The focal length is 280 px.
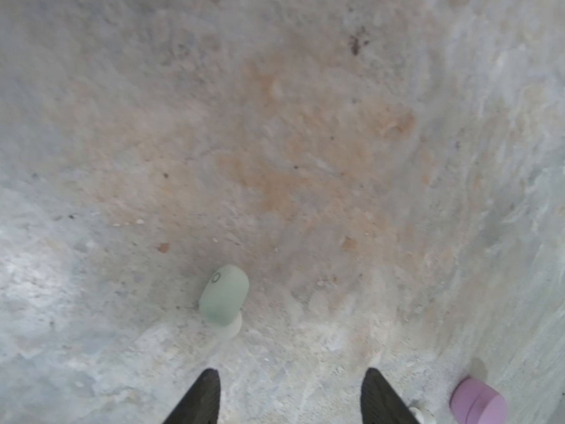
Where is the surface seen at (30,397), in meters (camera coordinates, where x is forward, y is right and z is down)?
(0.097, -0.087, 0.060)

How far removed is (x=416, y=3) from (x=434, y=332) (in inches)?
7.58

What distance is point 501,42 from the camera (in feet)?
0.524

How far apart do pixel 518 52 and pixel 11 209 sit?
25.3cm

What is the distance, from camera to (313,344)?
0.493 ft

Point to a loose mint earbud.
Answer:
(224, 295)

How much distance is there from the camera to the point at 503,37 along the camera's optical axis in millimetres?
160

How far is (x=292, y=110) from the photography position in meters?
0.114

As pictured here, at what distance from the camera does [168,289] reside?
4.28 inches

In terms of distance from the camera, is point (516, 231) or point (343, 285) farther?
point (516, 231)

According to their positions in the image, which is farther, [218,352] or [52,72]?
[218,352]

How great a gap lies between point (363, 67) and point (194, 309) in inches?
4.74

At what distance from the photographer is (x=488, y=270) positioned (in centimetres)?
21.6

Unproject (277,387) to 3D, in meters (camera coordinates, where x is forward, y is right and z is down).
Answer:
(0.146, -0.003, 0.087)

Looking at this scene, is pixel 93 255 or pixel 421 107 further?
pixel 421 107

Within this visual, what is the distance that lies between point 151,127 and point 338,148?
0.077 metres

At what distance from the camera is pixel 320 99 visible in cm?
11.9

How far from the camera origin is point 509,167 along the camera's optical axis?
0.638ft
